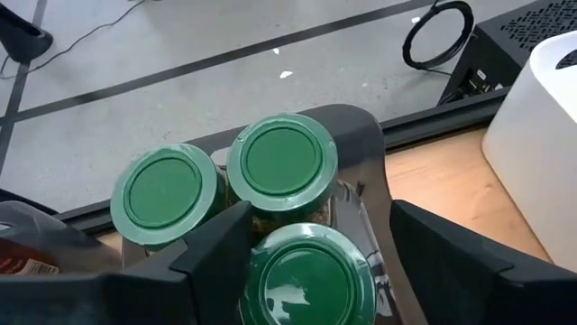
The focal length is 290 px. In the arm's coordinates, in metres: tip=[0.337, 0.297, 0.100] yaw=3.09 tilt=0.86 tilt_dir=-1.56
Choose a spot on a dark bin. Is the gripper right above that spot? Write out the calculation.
Dark bin: at (366, 135)
Going straight down, the gripper lands at: (317, 216)
Error right in the image ~ 0.027 m
Error up in the image ~ 0.049 m
Image right, in the arm's axes = (cos(yaw), sin(yaw)) = (cos(3.09), sin(3.09)) = (-0.999, 0.052)
Image up, in the arm's axes = (-sin(yaw), cos(yaw)) = (-0.052, -0.999)
Move = error right * image right + error up * image up = 0.027 * (-0.999, 0.052) + 0.049 * (-0.052, -0.999) = (-0.030, -0.048) m
Goal = tip + move = (0.337, 0.297) + (-0.030, -0.048) = (0.307, 0.249) m
Distance to move = sqrt((-0.030)**2 + (-0.048)**2) = 0.057 m
Lined up (within 0.02 m)? 0.057 >= 0.02, so no
